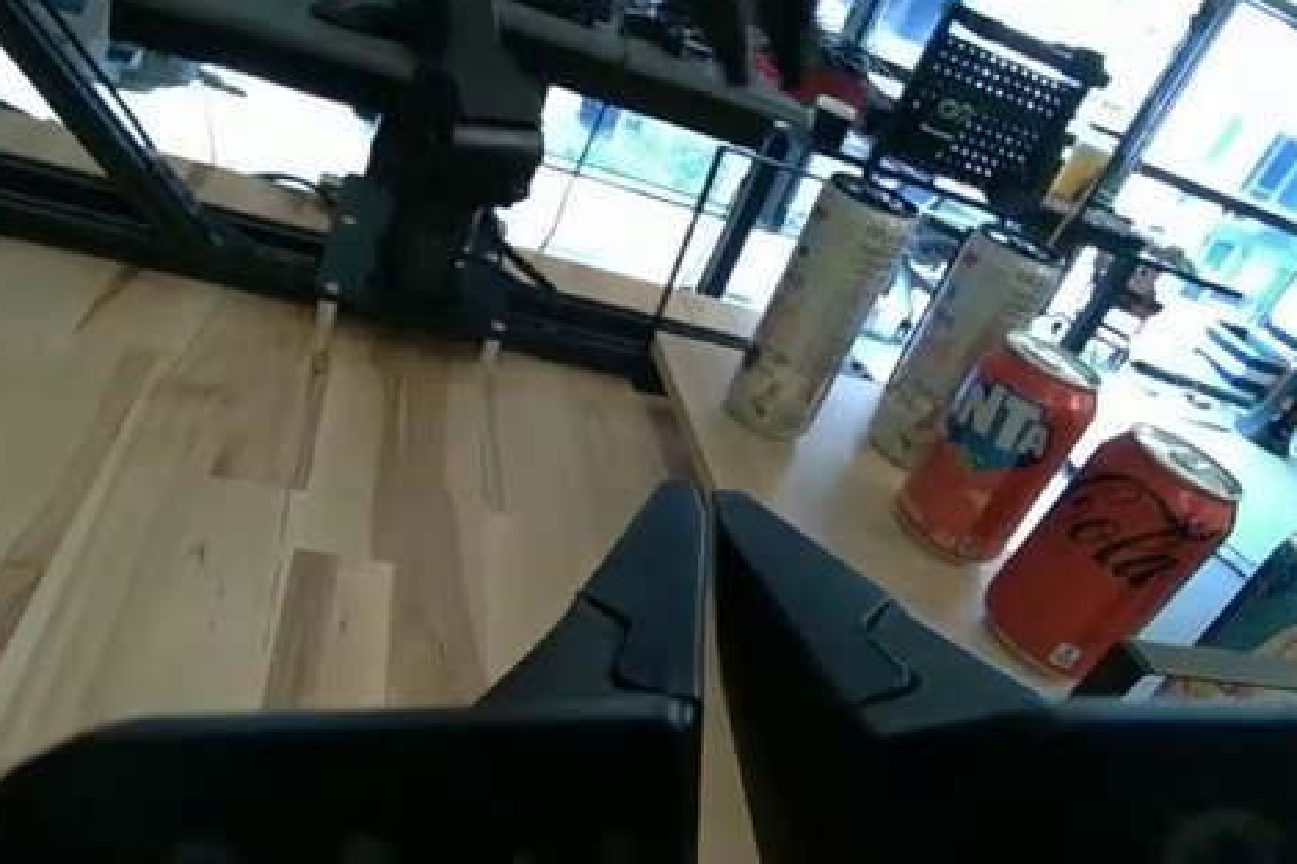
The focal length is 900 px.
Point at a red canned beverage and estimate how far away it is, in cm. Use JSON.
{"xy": [1141, 517], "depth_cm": 39.4}
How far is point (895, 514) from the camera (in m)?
0.525
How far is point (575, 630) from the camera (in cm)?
6.8
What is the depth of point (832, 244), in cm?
49.4
